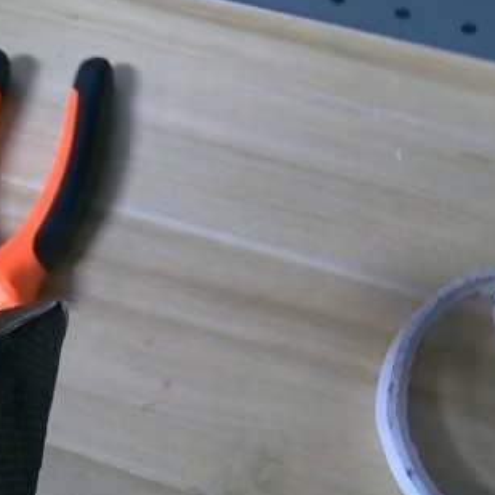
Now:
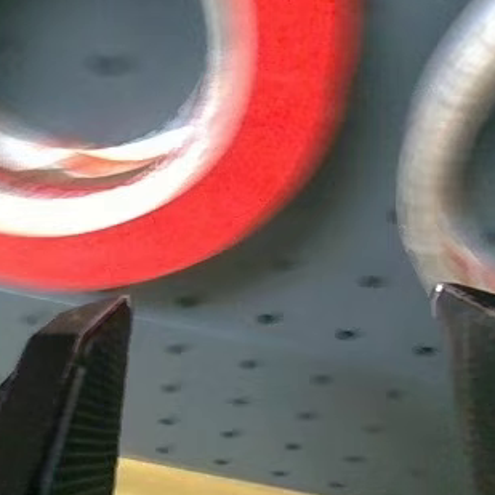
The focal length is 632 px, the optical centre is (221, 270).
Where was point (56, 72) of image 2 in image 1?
out of view
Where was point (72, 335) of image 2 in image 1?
on the gripper
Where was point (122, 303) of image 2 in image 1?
on the gripper
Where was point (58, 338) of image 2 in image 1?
on the gripper
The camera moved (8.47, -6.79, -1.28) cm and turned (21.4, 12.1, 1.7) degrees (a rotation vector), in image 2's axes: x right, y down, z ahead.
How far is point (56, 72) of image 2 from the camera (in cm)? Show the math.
Match in image 1: out of view, so can't triangulate
Depth by eye ≈ 15.1 cm
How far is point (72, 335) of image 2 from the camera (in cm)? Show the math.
Match in image 1: it moves with the camera, so can't triangulate
Depth by eye ≈ 7.9 cm
